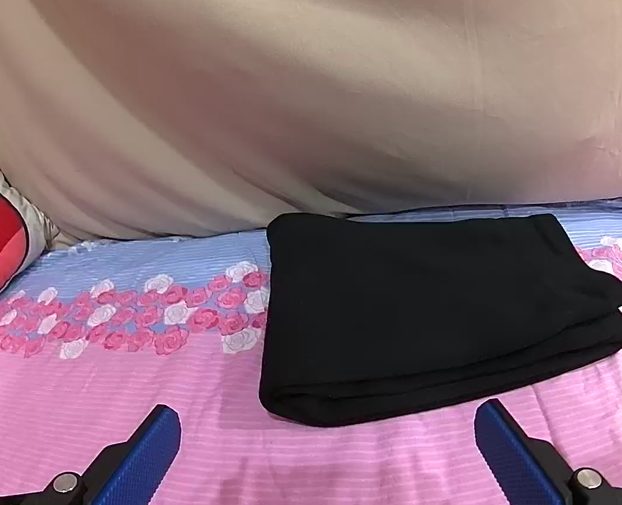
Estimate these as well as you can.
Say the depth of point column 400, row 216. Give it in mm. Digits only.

440

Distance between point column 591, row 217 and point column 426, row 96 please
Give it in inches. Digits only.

13.3

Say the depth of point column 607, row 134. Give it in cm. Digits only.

29.5

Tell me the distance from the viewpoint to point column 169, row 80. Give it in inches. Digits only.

12.6

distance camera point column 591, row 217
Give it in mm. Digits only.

417

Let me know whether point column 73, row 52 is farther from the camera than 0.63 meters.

no

